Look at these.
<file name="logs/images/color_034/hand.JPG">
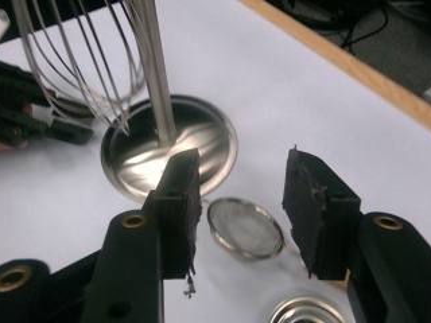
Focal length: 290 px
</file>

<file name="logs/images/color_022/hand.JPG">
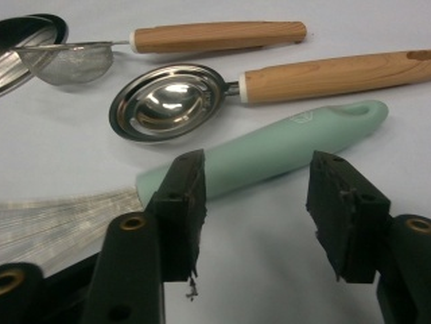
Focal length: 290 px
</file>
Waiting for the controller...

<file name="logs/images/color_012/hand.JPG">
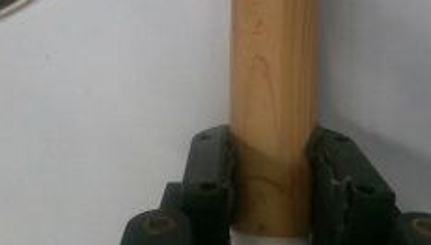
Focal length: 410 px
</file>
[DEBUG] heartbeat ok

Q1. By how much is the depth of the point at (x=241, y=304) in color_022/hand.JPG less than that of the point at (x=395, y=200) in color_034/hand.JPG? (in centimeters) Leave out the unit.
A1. 17.3

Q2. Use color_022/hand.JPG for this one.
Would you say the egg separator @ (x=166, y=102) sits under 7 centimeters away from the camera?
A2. no

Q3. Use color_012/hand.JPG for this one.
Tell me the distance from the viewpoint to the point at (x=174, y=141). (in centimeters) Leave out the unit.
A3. 12.6

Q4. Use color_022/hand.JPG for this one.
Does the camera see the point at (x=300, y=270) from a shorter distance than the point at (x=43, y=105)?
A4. yes

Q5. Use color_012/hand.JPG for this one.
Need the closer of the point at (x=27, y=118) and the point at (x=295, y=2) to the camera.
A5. point at (x=295, y=2)

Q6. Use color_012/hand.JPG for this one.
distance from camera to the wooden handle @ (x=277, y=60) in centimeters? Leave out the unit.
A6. 9.0

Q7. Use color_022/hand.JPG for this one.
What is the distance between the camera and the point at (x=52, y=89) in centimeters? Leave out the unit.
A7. 24.0

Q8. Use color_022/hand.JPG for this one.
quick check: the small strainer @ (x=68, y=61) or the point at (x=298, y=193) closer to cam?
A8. point at (x=298, y=193)

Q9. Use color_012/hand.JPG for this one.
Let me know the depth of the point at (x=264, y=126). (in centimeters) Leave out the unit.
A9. 9.0

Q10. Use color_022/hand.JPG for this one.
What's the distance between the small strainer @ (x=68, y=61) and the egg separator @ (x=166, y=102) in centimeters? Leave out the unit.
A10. 8.0

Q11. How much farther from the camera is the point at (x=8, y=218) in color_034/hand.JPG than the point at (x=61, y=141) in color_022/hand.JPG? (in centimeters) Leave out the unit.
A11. 7.4

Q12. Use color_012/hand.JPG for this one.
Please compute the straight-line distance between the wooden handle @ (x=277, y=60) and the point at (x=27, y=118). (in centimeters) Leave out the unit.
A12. 9.4

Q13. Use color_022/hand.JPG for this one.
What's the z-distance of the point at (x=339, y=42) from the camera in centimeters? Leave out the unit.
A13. 19.8

